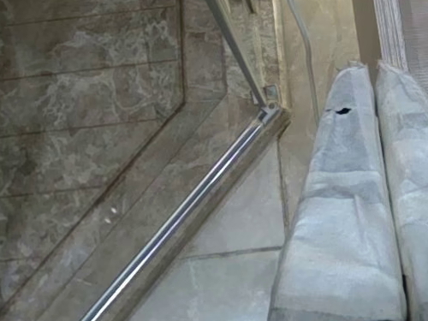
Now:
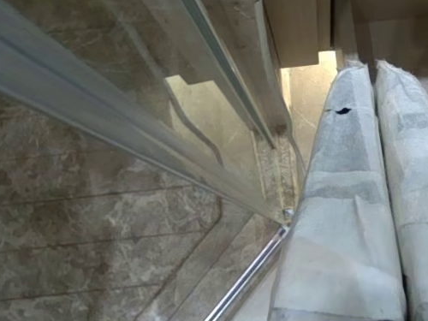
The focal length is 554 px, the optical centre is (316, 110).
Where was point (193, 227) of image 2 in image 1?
[148, 114]
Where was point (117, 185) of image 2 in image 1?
[51, 64]
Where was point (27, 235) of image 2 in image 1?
out of view
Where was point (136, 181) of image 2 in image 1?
[75, 59]
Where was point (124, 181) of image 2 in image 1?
[60, 58]
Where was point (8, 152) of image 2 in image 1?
out of view
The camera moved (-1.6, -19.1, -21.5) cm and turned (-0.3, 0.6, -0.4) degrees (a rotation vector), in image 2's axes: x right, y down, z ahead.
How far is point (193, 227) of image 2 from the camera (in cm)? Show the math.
In image 1: (148, 114)
Lens distortion: small
With the camera's turn undone = (148, 114) rotated by (0.3, -0.6, 0.4) degrees = (142, 110)
Shift in y = 110 - 227 = -117 px
Pixels from centre = 110 - 110 = 0 px
Depth = (focal length · move down - pixels from centre · move ahead) / shift = (554 · (-19.1) - 0 · (-21.5)) / (-117) = (-10581.4 - 0) / (-117) = -10581.4 / (-117) = 90.4 cm
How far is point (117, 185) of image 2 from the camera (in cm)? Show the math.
In image 1: (51, 64)
Lens distortion: small
With the camera's turn undone = (51, 64) rotated by (0.3, -0.6, 0.4) degrees = (44, 59)
Shift in y = 59 - 185 = -126 px
Pixels from centre = 59 - 110 = -51 px
Depth = (focal length · move down - pixels from centre · move ahead) / shift = (554 · (-19.1) - (-51) · (-21.5)) / (-126) = (-10581.4 - 1096.5) / (-126) = -11677.9 / (-126) = 92.7 cm
